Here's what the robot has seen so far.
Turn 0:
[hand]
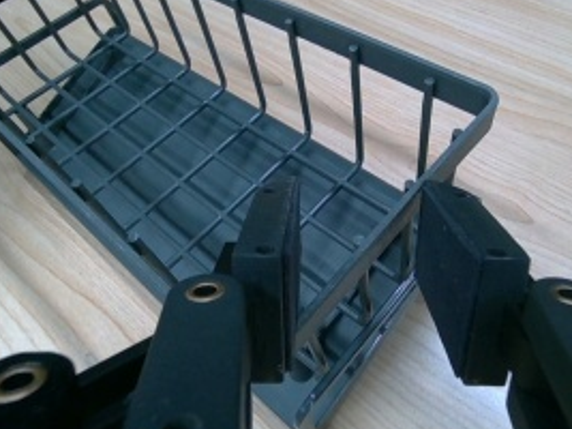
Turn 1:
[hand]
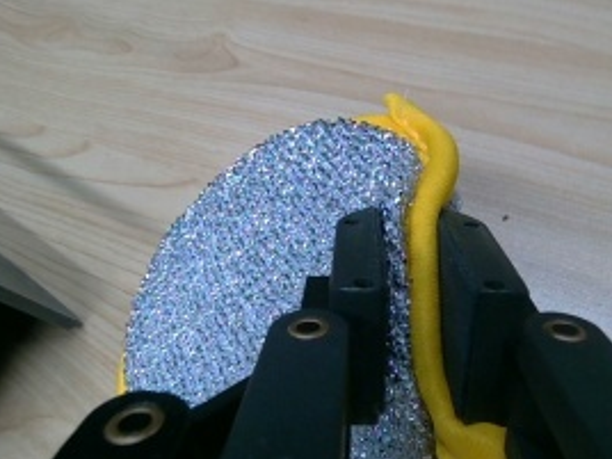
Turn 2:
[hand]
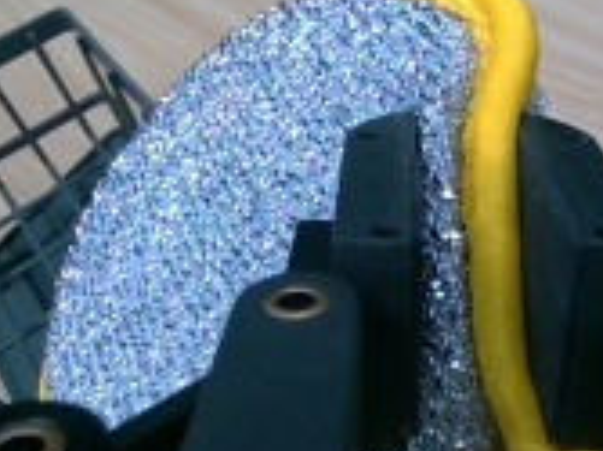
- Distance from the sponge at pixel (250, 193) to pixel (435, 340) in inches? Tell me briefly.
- 1.7 inches
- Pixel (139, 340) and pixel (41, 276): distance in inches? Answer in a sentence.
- It's about 8.2 inches.
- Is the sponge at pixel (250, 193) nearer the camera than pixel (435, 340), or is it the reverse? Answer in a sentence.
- Pixel (435, 340) sits closer.
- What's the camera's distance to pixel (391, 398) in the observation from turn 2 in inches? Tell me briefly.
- About 3.1 inches from the camera.
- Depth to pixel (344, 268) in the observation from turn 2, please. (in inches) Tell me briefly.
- Estimated at 3.1 inches.
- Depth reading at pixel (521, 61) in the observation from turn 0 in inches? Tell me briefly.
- 10.2 inches, roughly.
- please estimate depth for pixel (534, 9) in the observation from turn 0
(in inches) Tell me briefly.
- Approximately 11.1 inches.
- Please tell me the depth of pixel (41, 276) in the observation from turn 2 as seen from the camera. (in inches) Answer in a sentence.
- It's roughly 12.7 inches from the lens.
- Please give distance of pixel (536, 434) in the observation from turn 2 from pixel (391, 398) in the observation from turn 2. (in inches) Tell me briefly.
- Approximately 0.8 inches.
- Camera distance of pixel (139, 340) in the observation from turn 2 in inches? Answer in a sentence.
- Its depth is about 5.0 inches.
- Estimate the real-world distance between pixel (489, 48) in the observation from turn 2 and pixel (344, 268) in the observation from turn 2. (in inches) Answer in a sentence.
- I get 2.3 inches.
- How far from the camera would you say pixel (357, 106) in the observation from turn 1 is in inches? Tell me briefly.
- Depth: 7.8 inches.
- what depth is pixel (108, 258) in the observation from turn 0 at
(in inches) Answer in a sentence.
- The camera is 9.3 inches from pixel (108, 258) in the observation from turn 0.
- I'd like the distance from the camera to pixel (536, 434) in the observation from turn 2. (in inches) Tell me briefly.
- Maybe 3.4 inches.
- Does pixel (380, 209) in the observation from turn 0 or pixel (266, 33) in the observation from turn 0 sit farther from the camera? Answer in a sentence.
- It would be pixel (266, 33) in the observation from turn 0.
